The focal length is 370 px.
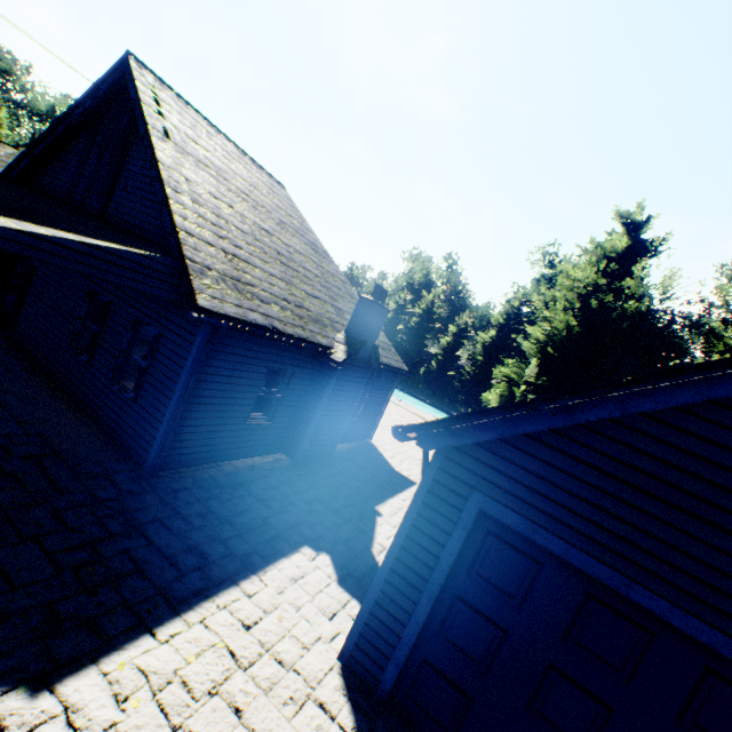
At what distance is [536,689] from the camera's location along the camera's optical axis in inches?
159

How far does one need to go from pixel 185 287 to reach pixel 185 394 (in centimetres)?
199

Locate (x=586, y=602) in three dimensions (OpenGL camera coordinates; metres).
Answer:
(2.36, -2.53, -3.93)

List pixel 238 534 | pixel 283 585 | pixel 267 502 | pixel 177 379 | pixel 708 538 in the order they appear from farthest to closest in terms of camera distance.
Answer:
pixel 267 502, pixel 177 379, pixel 238 534, pixel 283 585, pixel 708 538

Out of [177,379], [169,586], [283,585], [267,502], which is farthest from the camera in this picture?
[267,502]

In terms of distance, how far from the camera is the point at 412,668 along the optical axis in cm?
462

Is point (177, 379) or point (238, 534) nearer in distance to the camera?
point (238, 534)

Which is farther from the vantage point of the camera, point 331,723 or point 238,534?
point 238,534

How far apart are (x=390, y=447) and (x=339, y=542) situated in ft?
29.1

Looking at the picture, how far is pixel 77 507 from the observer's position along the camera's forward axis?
5598 millimetres

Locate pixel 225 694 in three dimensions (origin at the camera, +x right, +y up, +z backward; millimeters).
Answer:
(-1530, -3590, -3996)

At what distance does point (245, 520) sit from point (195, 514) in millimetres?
927

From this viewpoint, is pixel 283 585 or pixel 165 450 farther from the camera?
pixel 165 450

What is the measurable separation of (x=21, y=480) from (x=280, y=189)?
11.0 metres

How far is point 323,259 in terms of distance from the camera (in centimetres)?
1321

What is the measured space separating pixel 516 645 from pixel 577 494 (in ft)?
6.14

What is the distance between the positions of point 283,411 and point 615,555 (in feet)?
25.9

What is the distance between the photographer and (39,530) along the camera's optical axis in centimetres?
495

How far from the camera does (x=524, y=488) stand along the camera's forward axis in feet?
14.0

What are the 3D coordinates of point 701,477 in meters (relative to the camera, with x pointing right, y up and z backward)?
(3.30, -1.10, -3.60)

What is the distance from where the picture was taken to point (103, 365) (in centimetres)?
816

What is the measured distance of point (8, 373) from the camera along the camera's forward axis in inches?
335

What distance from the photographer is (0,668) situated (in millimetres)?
3402
